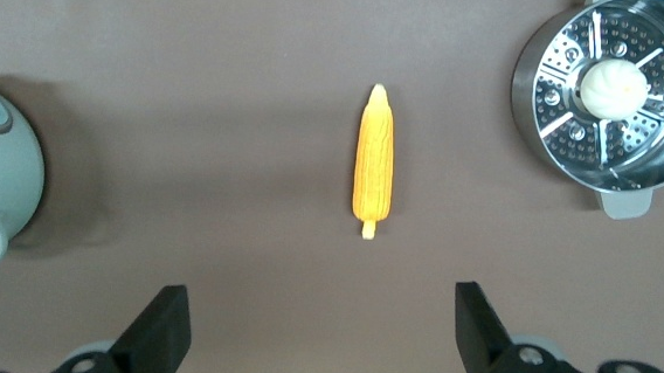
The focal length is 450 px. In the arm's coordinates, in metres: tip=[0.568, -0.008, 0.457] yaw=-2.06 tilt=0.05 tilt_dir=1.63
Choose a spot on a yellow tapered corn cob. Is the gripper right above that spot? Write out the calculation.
Yellow tapered corn cob: at (372, 177)
Going straight down, the gripper lands at: (355, 122)
Gap right in the picture ~ 0.022 m
Gap up in the picture ~ -0.067 m
Picture right, in the arm's axes = (cos(yaw), sin(yaw)) = (cos(-2.06), sin(-2.06)) = (-0.470, -0.883)
Picture up, in the arm's axes = (-sin(yaw), cos(yaw)) = (0.883, -0.470)
Move = gap right * picture right + gap up * picture up = 0.022 * (-0.470, -0.883) + (-0.067) * (0.883, -0.470) = (-0.070, 0.012) m
New position = tip + move = (0.568, -0.008) + (-0.070, 0.012) = (0.498, 0.004) m
Length of the move = sqrt((-0.070)**2 + 0.012**2) = 0.071 m
Lined up (within 0.02 m)? 0.071 >= 0.02, so no
